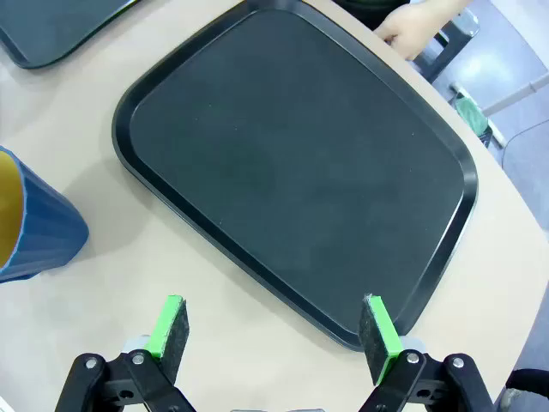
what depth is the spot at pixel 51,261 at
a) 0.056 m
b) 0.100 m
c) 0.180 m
c)
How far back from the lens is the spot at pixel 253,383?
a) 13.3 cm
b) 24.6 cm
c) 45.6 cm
b)
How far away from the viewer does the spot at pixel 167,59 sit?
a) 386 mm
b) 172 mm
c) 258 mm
c)
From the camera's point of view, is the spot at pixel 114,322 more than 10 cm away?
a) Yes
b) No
a)
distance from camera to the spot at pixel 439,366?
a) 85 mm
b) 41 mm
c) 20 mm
a)
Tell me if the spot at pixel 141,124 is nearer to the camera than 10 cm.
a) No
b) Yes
a)
